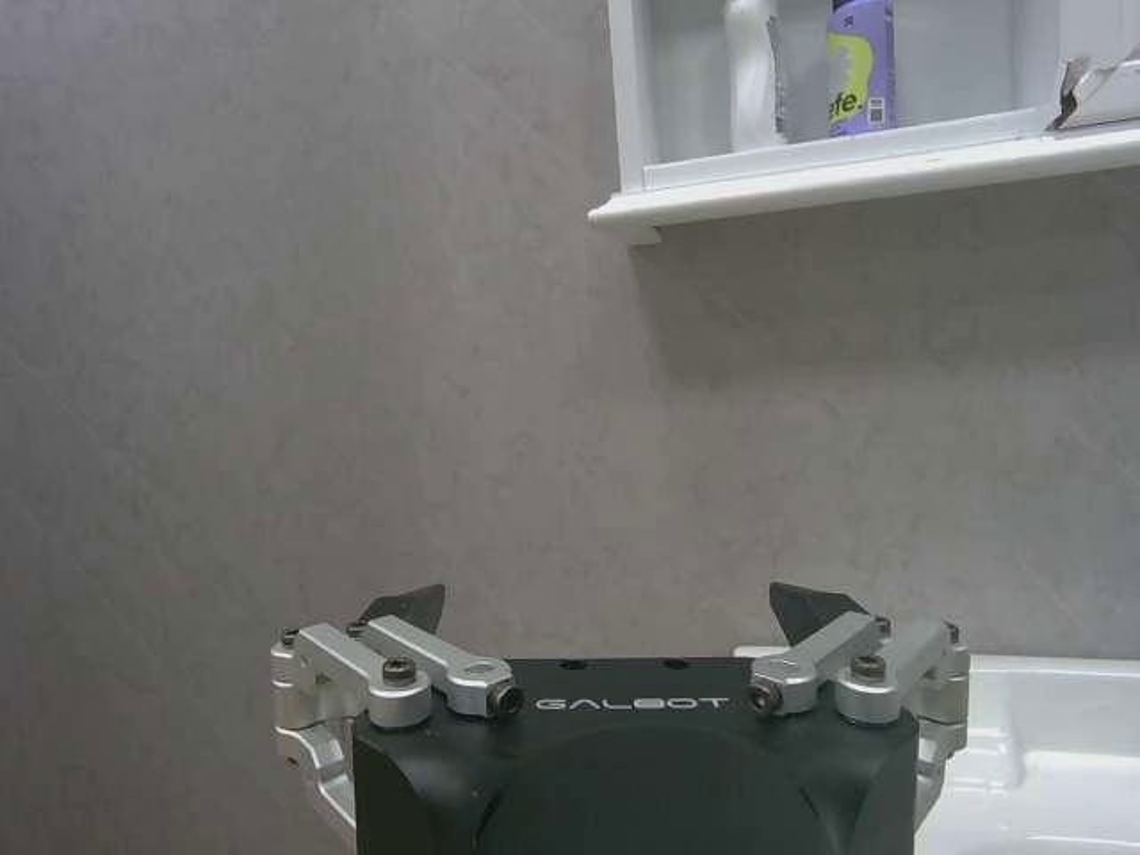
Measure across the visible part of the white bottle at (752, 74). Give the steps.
Actual span ≈ 3.4 cm
Endpoints: (730, 76), (778, 73)
Span in the image = √((778 - 730)² + (76 - 73)²) = 48 px
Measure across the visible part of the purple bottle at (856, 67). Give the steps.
Actual span ≈ 4.2 cm
Endpoints: (829, 68), (893, 67)
Span in the image = √((893 - 829)² + (68 - 67)²) = 64 px
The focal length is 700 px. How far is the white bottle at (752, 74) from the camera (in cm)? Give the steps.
Distance from the camera = focal length × actual span / span in the image = 700 × 3.4 / 48 = 49.6 cm
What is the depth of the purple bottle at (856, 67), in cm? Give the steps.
Distance from the camera = focal length × actual span / span in the image = 700 × 4.2 / 64 = 45.9 cm
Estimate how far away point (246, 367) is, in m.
0.761
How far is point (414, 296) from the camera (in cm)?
68.5
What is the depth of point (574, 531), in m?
0.668
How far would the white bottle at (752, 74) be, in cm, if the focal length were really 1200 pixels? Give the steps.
Distance from the camera = focal length × actual span / span in the image = 1200 × 3.4 / 48 = 85.0 cm
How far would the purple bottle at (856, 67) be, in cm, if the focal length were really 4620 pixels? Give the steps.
Distance from the camera = focal length × actual span / span in the image = 4620 × 4.2 / 64 = 303.2 cm
